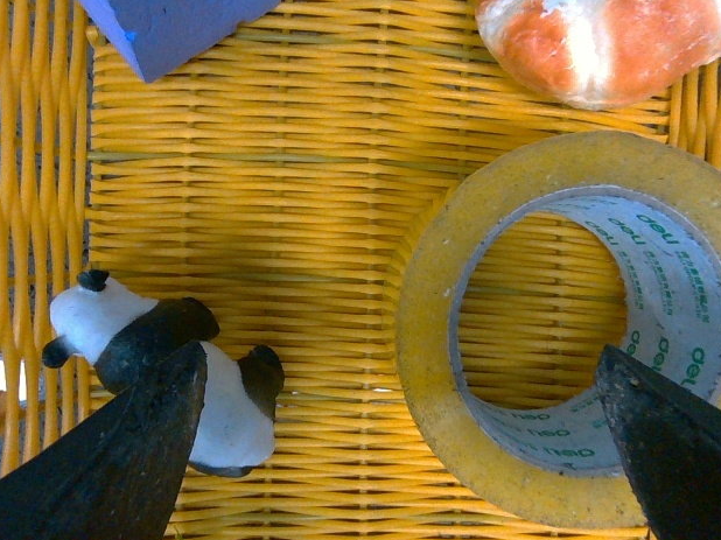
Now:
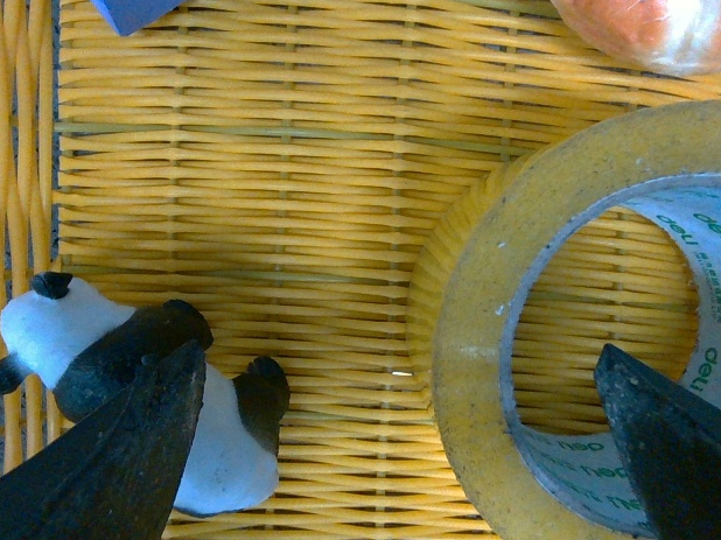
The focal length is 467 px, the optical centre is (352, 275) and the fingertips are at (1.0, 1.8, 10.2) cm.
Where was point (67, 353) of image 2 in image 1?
[107, 333]
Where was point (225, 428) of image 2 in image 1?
[232, 395]
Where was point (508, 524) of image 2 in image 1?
[459, 465]
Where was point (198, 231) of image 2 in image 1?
[207, 240]
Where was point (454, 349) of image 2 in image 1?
[412, 324]
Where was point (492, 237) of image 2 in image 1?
[439, 236]
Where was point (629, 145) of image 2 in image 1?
[540, 164]
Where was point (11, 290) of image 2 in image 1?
[51, 291]
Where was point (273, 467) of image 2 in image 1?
[271, 430]
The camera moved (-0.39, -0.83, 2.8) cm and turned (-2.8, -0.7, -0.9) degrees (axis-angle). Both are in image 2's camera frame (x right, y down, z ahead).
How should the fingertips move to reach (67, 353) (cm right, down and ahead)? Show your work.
In image 1: (107, 333)
Lens distortion: small
Without the rotation = (107, 333) rotated by (2.8, 0.7, 0.9) degrees = (115, 306)
Shift in x = 115 - 67 = 48 px
Pixels from centre = 115 - 352 = -237 px
Depth = (focal length · move right - pixels from centre · move ahead) / shift = (467 · (-0.39) - (-237) · 2.8) / 48 = (-182.13 - (-663.6)) / 48 = 481.47 / 48 = 10.0 cm
Right of the camera = (x - centre x) · depth / focal length = (67 - 352) · 10.0 / 467 = -6.1 cm
Down from the camera = (y - centre y) · depth / focal length = (353 - 275) · 10.0 / 467 = 1.7 cm
From the fingertips = (right, down, depth) - fingertips = (-6.1, 1.7, 10.0) - (1.0, 1.8, 10.2) = (-7.1, -0.1, -0.2) cm
Would closing now pinch that exact spot? no
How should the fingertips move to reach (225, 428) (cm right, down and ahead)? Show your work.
In image 1: (232, 395)
Lens distortion: small
Without the rotation = (232, 395) rotated by (2.8, 0.7, 0.9) degrees = (238, 369)
Shift in y = 369 - 428 = -59 px
Pixels from centre = 369 - 275 = 94 px
Depth = (focal length · move down - pixels from centre · move ahead) / shift = (467 · (-0.83) - 94 · 2.8) / (-59) = (-387.61 - 263.2) / (-59) = -650.81 / (-59) = 11.0 cm
Right of the camera = (x - centre x) · depth / focal length = (225 - 352) · 11.0 / 467 = -3.0 cm
Down from the camera = (y - centre y) · depth / focal length = (428 - 275) · 11.0 / 467 = 3.6 cm
From the fingertips = (right, down, depth) - fingertips = (-3.0, 3.6, 11.0) - (1.0, 1.8, 10.2) = (-4.0, 1.8, 0.8) cm
Would closing now pinch that exact spot? no
